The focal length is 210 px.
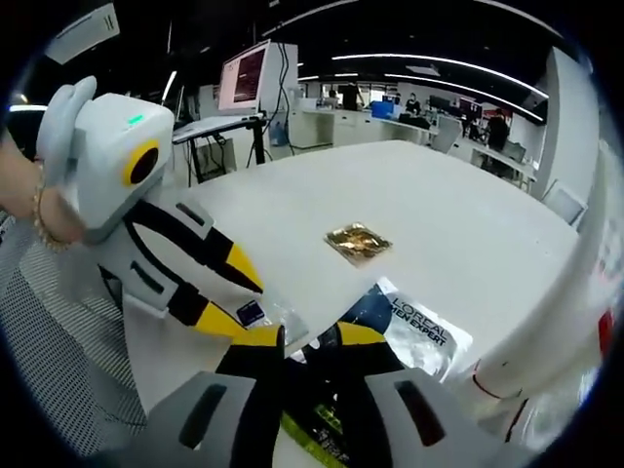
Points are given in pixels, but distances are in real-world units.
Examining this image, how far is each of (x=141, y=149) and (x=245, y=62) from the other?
26.43 inches

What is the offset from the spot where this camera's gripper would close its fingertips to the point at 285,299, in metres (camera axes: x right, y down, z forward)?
(-0.034, 0.006, 0.061)

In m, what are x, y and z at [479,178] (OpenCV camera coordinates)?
(0.605, -0.200, 0.531)

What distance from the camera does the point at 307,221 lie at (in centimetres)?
29.7

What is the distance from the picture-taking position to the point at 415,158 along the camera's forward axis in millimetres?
636

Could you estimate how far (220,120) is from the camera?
0.514 m

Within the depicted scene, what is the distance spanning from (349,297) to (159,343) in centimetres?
19.2

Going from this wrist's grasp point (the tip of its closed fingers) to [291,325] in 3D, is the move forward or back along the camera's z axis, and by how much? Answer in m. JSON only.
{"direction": "forward", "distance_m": 0.038}

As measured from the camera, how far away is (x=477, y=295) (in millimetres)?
172

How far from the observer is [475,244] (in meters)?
0.246

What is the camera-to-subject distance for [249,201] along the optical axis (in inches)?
13.96

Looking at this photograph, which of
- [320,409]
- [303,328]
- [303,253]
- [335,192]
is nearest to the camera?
[320,409]

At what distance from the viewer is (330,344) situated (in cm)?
14.7

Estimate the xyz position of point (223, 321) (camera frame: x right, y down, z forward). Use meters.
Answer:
(-0.060, 0.060, 0.126)

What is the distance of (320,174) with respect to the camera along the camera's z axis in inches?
18.13

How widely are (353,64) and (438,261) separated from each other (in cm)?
581.1

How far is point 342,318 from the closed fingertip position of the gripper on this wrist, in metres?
0.047

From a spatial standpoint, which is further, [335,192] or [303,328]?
[335,192]

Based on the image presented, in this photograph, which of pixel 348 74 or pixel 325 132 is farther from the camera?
pixel 348 74

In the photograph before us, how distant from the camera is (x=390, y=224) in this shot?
0.290 meters

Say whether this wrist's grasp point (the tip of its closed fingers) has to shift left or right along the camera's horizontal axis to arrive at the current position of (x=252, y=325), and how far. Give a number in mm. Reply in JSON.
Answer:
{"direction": "left", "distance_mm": 62}

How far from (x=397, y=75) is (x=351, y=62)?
1.280 metres

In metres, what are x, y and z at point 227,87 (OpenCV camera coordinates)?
(-0.303, -0.549, 0.578)

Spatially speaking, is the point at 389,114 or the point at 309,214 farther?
the point at 389,114

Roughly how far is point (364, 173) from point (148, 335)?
0.507 m

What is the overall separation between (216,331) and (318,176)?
1.265ft

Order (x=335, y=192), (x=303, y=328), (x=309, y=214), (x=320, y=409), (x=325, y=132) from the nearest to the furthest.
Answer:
(x=320, y=409) → (x=303, y=328) → (x=309, y=214) → (x=335, y=192) → (x=325, y=132)
